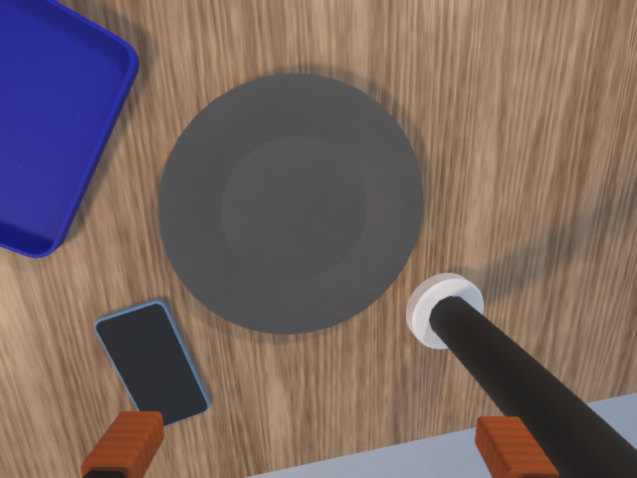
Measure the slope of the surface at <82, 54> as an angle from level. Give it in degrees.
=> 0 degrees
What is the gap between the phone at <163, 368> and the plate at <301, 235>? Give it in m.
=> 0.033 m
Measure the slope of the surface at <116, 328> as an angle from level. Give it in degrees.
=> 0 degrees
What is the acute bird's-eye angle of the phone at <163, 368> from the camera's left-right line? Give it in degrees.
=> 75 degrees
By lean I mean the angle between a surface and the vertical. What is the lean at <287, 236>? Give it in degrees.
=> 90 degrees
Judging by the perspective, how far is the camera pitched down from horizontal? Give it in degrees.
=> 68 degrees
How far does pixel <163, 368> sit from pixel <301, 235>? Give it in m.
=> 0.198 m
